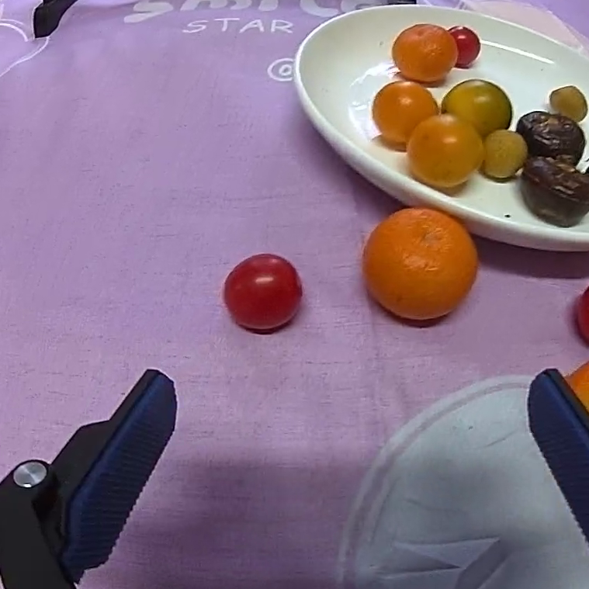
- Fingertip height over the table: 44 millimeters
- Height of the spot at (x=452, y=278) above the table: 28 millimeters
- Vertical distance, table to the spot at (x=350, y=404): 0 millimeters
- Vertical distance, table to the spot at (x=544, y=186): 26 millimeters
